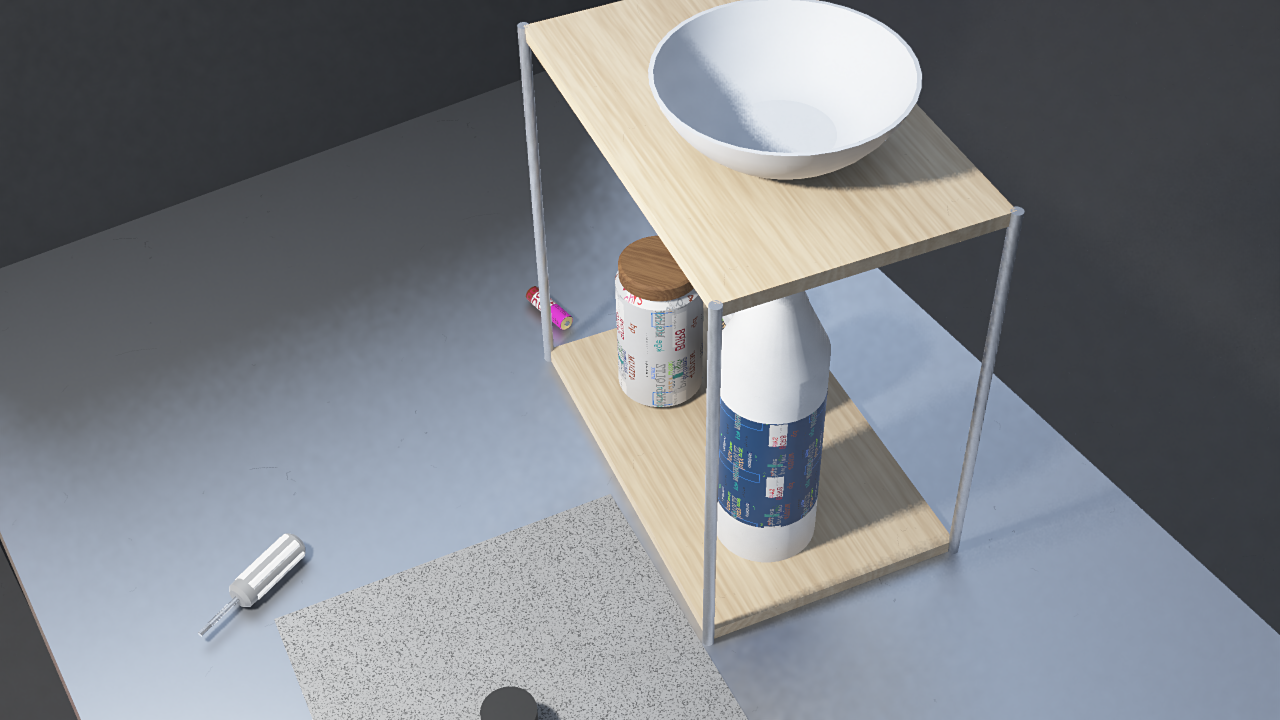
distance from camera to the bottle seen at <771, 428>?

The distance between the lens and the bottle seen at <771, 428> is 1.09 metres.

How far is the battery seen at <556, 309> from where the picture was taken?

The z-distance from the camera to the battery seen at <556, 309> is 1.39 metres.

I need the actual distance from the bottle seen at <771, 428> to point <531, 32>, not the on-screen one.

Between the bottle seen at <771, 428> and point <531, 32>, the distance is 0.32 metres.

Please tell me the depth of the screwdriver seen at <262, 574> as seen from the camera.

Along the camera's viewing axis, the screwdriver seen at <262, 574> is 1.18 metres out.

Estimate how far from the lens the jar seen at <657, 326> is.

The jar seen at <657, 326> sits 1.24 metres from the camera.

